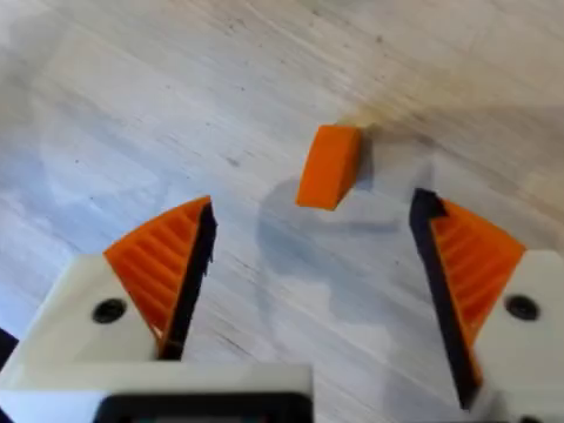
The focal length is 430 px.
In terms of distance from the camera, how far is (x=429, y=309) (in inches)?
11.23

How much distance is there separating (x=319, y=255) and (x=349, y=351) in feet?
0.241

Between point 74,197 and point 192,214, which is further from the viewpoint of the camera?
point 74,197

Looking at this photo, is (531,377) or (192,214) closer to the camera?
(531,377)

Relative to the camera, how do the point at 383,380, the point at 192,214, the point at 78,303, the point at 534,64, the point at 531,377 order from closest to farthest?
1. the point at 531,377
2. the point at 78,303
3. the point at 192,214
4. the point at 534,64
5. the point at 383,380

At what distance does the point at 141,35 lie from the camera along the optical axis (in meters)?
0.305

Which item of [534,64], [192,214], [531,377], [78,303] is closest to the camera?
[531,377]

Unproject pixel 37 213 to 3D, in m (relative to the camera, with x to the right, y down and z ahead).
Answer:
(-0.195, 0.001, 0.355)

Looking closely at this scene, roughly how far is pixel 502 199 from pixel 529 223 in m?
0.022

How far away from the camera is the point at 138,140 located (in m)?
0.320

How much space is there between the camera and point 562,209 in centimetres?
25.4

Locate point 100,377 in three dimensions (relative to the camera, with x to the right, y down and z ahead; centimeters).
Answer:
(-5.0, 4.6, 12.3)

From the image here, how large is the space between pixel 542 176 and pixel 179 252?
21.7 centimetres

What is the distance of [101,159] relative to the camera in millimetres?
330

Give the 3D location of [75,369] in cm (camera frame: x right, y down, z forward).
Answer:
(-6.0, 4.6, 12.9)

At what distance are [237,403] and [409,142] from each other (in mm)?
209

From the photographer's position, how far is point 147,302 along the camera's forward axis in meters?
0.157

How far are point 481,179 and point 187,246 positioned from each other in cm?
18.7

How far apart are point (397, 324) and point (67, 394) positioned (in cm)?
22.1

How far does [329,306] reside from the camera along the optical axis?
303 millimetres

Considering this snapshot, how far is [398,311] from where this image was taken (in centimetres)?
29.1

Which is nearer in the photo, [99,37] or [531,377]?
[531,377]

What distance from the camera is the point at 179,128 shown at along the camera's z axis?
1.015 ft
